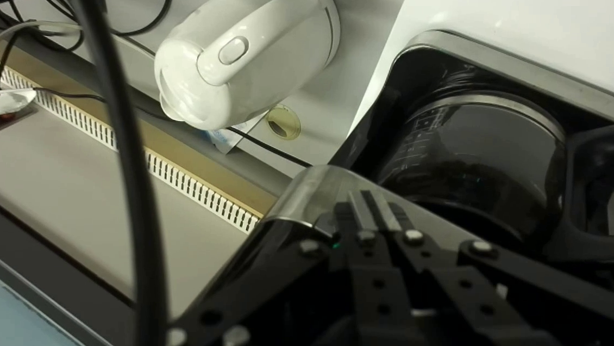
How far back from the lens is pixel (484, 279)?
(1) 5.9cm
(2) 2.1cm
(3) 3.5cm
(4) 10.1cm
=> 4
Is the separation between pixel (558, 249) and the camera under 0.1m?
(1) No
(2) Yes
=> 1
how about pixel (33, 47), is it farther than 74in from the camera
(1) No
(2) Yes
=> 1
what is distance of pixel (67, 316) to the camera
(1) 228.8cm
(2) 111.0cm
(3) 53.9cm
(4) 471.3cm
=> 3
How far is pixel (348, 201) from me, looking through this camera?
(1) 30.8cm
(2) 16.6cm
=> 2
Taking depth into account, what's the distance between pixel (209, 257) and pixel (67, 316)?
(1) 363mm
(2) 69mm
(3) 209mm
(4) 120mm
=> 3
